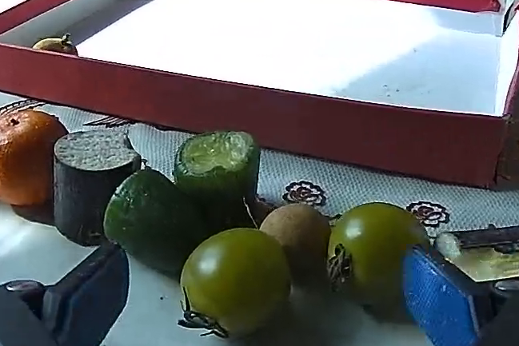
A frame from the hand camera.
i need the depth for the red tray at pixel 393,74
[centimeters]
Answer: 34.6
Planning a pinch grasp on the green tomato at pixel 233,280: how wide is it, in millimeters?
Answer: 33
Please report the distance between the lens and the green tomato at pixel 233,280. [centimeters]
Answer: 17.1
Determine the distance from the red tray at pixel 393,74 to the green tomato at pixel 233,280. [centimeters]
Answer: 20.7
